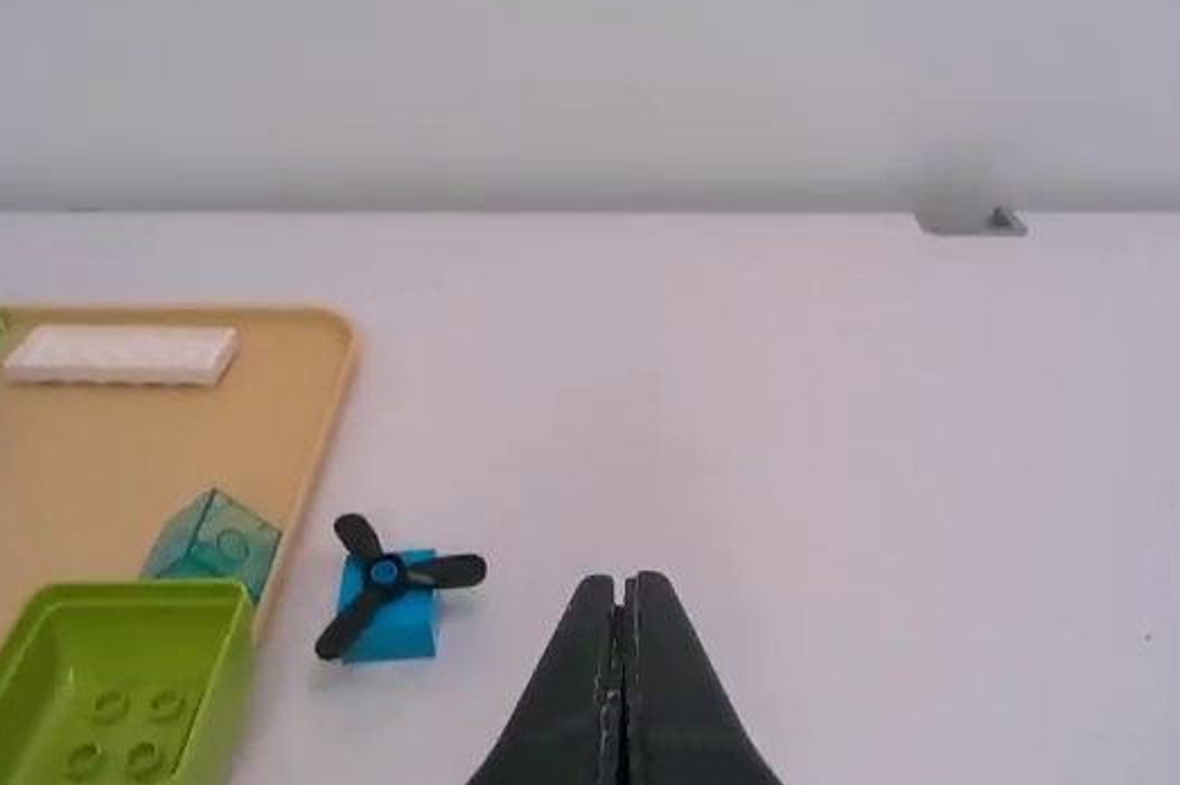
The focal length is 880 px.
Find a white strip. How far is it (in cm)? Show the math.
Pixel: (59, 353)
Edge pixels: (12, 353), (231, 356)
Span in the image = sqrt((231 - 12)**2 + (356 - 353)**2) = 219 px
Real span ~ 10.3 cm
Distance = focal length * real span / span in the image = 880 * 10.3 / 219 = 41.4 cm
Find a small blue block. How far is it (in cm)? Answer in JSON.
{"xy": [400, 634], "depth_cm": 28.9}
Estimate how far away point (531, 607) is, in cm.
31.2
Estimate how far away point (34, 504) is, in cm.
34.8
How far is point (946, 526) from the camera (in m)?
0.346
